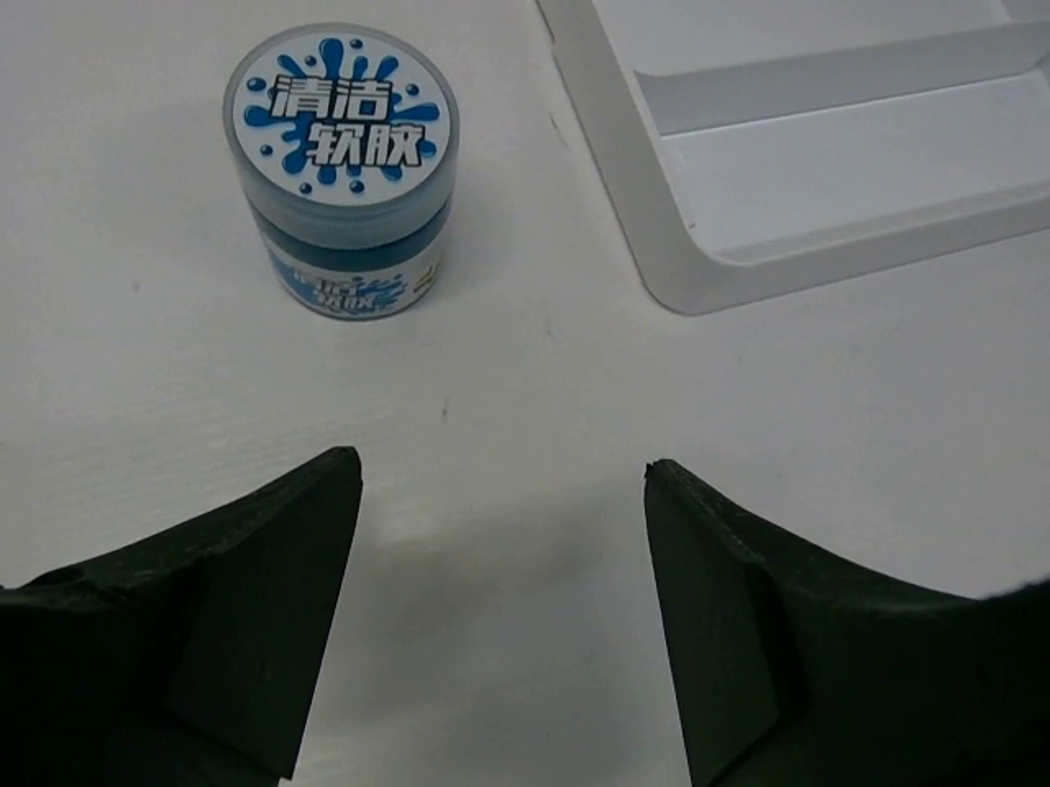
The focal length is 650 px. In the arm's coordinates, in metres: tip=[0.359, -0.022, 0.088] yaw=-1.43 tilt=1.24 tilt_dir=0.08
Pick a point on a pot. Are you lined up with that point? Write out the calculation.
Pot: pixel (342, 164)
Spot straight below the gripper: (468, 522)
Offset right in the picture ~ -0.044 m
Offset up in the picture ~ 0.081 m
Picture right, in the arm's axes = (cos(yaw), sin(yaw)) = (cos(-1.43), sin(-1.43)) = (0.140, -0.990)
Picture up, in the arm's axes = (-sin(yaw), cos(yaw)) = (0.990, 0.140)
Move = offset right * picture right + offset up * picture up = -0.044 * (0.140, -0.990) + 0.081 * (0.990, 0.140) = (0.074, 0.055) m
Target = tip + move = (0.359, -0.022) + (0.074, 0.055) = (0.433, 0.033) m
Distance to move = sqrt(0.074**2 + 0.055**2) = 0.092 m
Lined up (within 0.02 m)? 0.092 >= 0.02, so no
